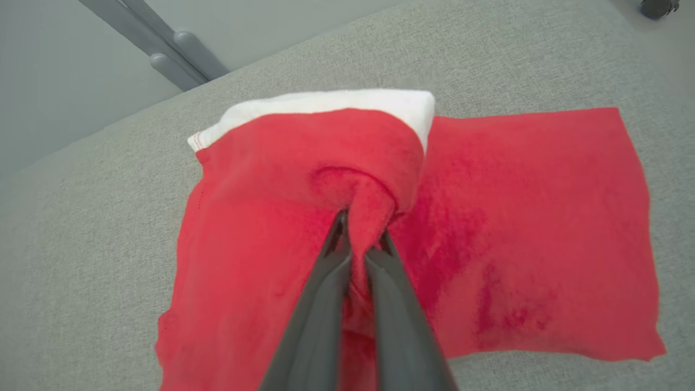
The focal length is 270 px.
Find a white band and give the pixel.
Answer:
[326, 103]

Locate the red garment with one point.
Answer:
[516,217]

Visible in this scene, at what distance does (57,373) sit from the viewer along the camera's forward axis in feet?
0.59
